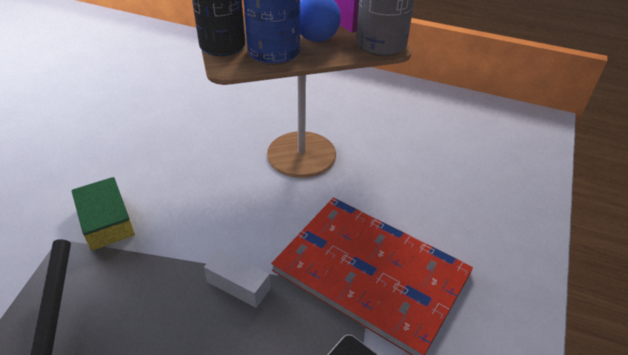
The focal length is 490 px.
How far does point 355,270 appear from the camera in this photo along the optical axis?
0.69 m

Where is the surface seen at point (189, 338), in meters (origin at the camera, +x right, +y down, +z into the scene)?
(-0.158, 0.204, 0.625)

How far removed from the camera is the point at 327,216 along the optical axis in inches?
29.89

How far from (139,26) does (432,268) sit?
0.96 metres

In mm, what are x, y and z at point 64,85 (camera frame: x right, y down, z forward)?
(-523, -194, 1038)

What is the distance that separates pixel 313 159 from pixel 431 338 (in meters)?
0.38

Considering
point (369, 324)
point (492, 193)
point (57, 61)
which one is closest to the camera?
point (369, 324)

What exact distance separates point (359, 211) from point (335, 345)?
22.4cm

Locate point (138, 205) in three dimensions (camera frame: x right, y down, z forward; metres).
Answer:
(-0.281, 0.046, 0.791)

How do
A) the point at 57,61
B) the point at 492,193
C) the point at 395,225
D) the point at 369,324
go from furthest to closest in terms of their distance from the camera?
the point at 57,61 → the point at 492,193 → the point at 395,225 → the point at 369,324

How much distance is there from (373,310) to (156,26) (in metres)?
0.94

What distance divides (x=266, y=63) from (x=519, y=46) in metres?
0.55

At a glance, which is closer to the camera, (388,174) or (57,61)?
(388,174)

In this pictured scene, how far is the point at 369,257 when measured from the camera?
704 millimetres

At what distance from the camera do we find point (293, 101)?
101.0cm

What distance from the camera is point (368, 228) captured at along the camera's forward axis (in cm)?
74.2

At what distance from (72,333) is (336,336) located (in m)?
0.34

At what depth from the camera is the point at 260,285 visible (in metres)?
0.64

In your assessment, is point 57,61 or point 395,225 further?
point 57,61

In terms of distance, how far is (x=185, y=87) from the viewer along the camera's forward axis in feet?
3.41

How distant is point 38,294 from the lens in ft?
2.19

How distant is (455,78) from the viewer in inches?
41.43
